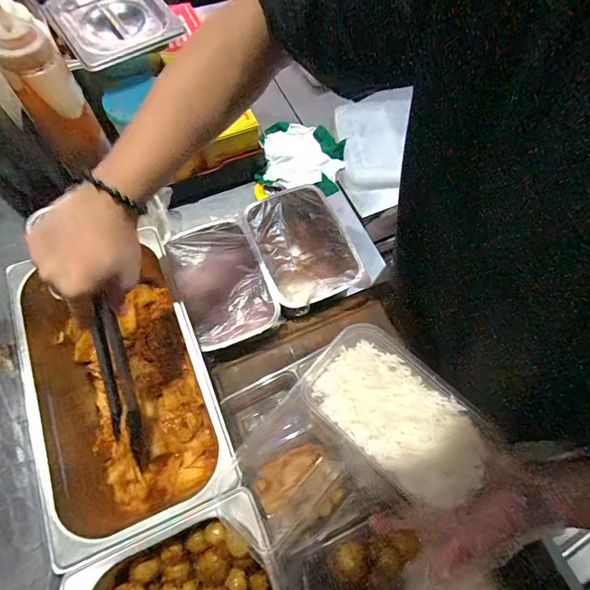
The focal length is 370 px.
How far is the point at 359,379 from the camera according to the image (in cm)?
35.6

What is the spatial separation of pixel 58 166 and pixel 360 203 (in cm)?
47.9

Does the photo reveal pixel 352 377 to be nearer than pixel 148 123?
No

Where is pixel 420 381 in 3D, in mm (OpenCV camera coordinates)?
(119, 82, 354)

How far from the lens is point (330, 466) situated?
447 millimetres

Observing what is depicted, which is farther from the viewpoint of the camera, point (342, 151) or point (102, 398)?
point (342, 151)

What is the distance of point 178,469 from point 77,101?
0.473 meters

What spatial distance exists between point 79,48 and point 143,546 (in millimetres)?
646

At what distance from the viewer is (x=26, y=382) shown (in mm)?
388

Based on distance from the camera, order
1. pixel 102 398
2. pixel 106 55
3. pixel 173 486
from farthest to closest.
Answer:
pixel 106 55 → pixel 102 398 → pixel 173 486

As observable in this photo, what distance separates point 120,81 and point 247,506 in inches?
24.29

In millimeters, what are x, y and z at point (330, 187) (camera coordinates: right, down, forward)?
(63, -193, 675)

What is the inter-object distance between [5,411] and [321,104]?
0.713 metres

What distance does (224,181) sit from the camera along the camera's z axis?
2.190 feet

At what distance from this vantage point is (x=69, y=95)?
451 mm

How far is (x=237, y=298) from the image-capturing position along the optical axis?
1.658 ft

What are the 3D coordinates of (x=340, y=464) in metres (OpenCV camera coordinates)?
(0.055, 0.203, 0.446)

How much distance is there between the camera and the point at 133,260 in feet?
1.081

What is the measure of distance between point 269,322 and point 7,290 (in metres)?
0.295

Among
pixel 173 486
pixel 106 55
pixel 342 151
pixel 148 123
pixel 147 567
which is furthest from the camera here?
pixel 342 151

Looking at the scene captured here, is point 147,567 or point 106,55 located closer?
point 147,567

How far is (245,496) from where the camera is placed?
1.171 feet

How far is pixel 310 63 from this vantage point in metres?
0.324
